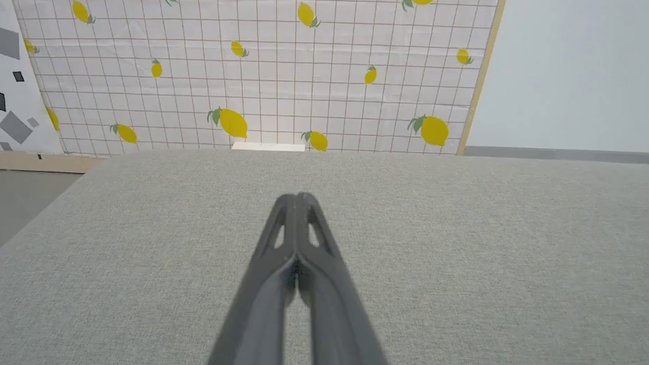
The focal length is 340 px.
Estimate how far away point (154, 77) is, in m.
0.929
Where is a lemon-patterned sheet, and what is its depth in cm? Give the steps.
Location: (196, 55)
Edge pixels: (32, 59), (483, 57)
Apparent size = sqrt((483 - 32)**2 + (59 - 57)**2) = 451 px
Actual size ~ 121.7 cm
Distance from the camera = focal length * actual size / apparent size = 340 * 121.7 / 451 = 91.7 cm
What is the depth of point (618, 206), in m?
0.362
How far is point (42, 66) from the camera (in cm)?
92.7
